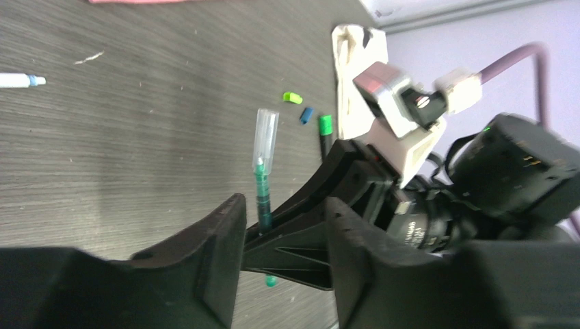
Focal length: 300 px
Input: If the blue-ended white pen at column 13, row 80 were removed, would the number of items to the right of the gripper, from the camera's view, go down?
Output: No.
Input: From the camera's view, if the gripper moved a little rightward, would the space between it and the green cap at column 325, row 120 get larger or smaller?
Output: Smaller.
Input: Would pushing the green cap at column 325, row 120 to the right, as seen from the camera, move it toward the blue-ended white pen at column 13, row 80?
Output: No.
